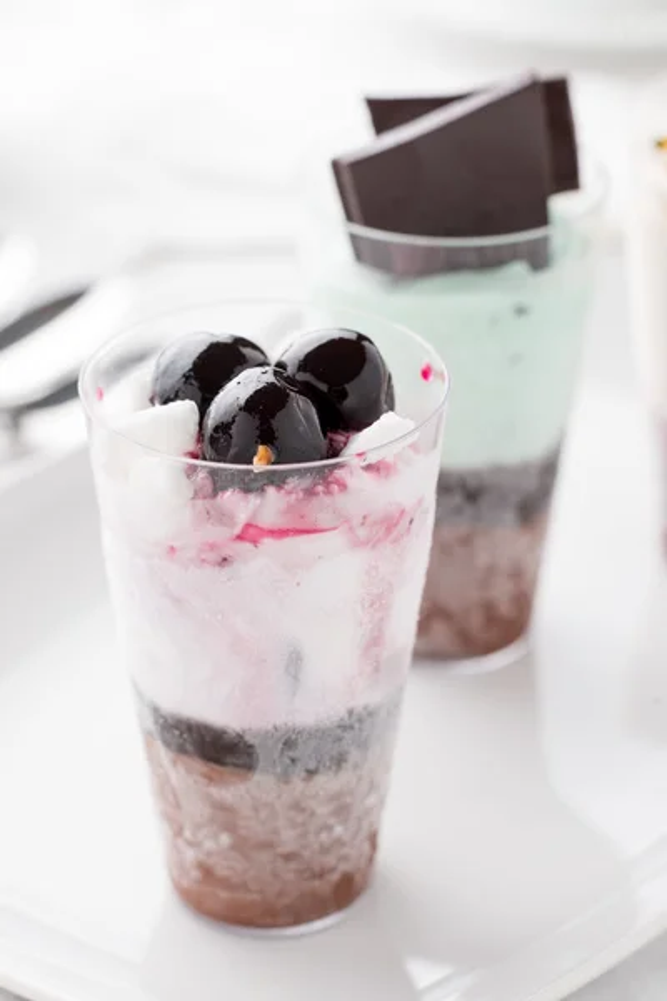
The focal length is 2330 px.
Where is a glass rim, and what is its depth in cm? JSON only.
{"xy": [244, 467], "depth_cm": 34.4}
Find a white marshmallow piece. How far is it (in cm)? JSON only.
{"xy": [150, 436], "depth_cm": 35.6}
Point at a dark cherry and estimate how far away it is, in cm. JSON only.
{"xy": [262, 422], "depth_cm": 34.5}
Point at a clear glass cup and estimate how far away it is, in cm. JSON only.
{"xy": [265, 628], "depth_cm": 35.6}
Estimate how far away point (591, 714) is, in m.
0.447
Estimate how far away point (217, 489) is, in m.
0.347
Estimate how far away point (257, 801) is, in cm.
37.8
